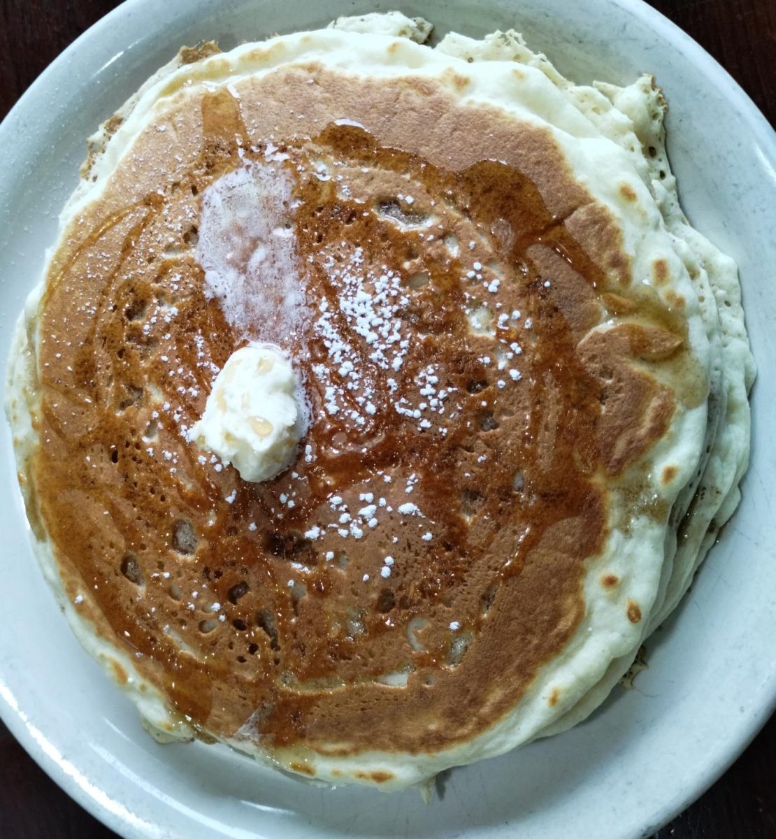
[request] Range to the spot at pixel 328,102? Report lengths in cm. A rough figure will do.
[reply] 35
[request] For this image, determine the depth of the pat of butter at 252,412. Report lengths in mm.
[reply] 338
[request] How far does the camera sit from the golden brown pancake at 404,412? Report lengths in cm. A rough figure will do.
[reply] 34
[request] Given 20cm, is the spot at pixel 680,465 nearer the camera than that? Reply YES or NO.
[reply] NO
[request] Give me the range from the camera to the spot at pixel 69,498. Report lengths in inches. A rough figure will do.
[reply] 15
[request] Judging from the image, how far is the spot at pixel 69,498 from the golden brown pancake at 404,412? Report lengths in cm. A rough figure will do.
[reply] 11
